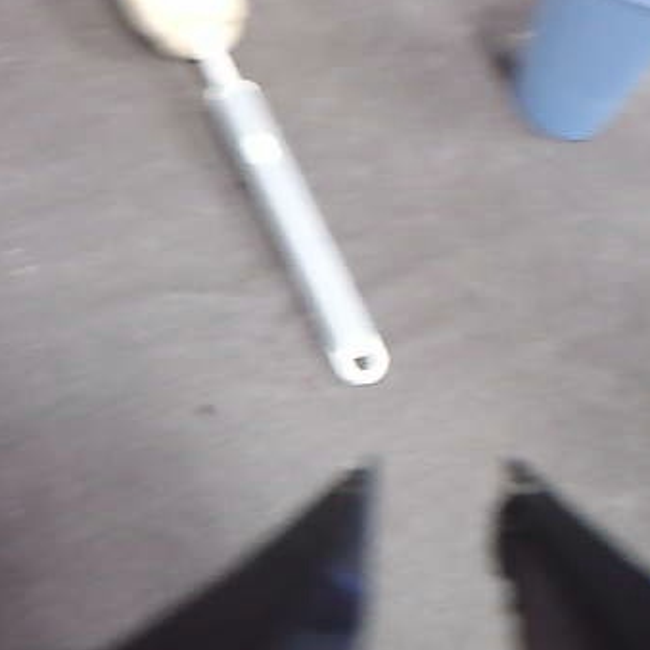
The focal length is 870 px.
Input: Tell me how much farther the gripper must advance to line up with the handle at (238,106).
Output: ~31.0 cm
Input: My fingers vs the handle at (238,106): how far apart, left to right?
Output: 9.5 cm to the left
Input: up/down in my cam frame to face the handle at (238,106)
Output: Up
